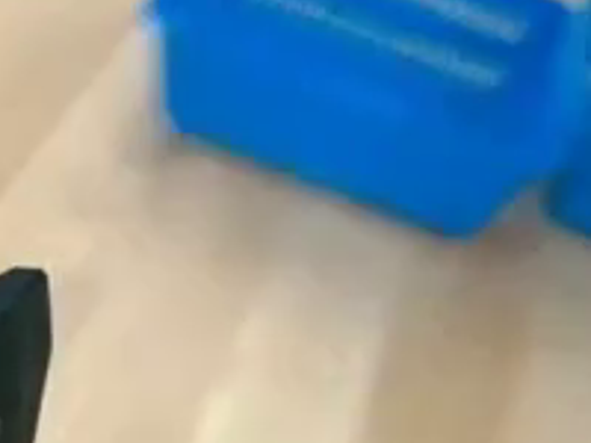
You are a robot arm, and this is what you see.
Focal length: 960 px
Between point x=521, y=51 and point x=252, y=338, the lens is nearest to point x=252, y=338.
Looking through the camera, point x=125, y=137 is about 36.4 centimeters away.
Between point x=370, y=391 and point x=424, y=240, the distance is 7.3 centimeters.
The estimated distance from point x=125, y=137 to point x=373, y=417 is 14.1 centimeters.
